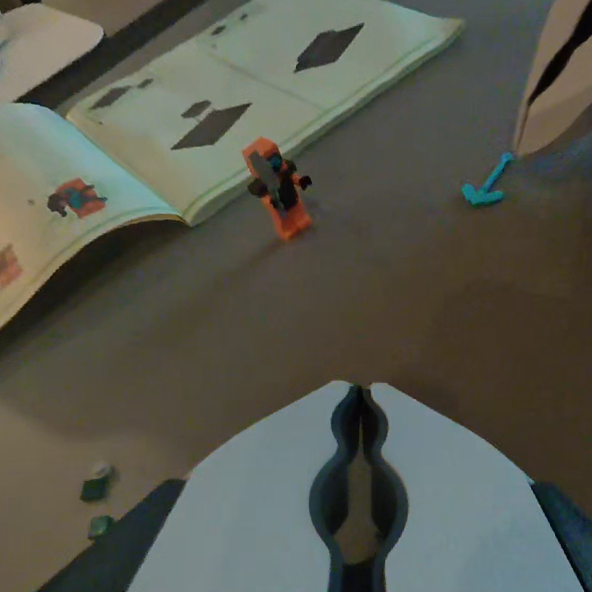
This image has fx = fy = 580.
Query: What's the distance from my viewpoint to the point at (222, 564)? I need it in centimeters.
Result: It's roughly 7.4 cm from the lens.
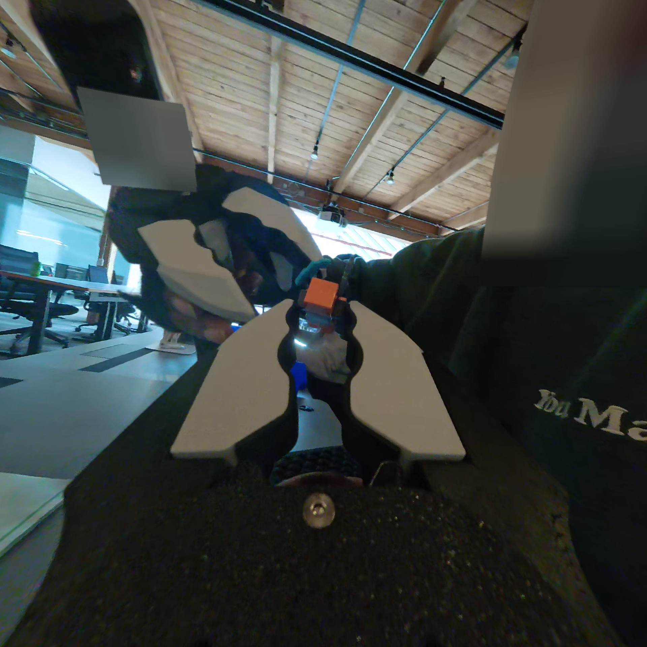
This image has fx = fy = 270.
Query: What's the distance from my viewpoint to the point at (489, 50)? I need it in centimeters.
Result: It's roughly 228.4 cm from the lens.
